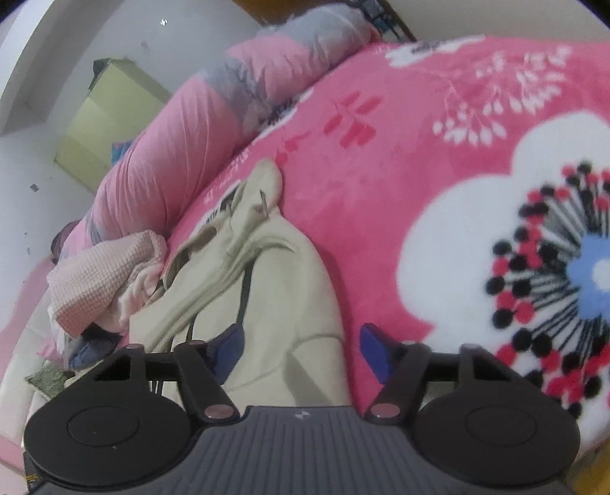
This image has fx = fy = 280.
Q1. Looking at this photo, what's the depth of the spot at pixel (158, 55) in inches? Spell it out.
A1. Seventy-four inches.

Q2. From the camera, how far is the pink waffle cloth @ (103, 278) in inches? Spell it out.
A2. Twenty-five inches.

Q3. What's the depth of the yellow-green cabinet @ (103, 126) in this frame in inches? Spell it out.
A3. Sixty-nine inches.

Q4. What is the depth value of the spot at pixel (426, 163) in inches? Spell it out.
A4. Eight inches.

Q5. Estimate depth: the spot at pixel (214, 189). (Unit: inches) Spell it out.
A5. Twenty-nine inches.

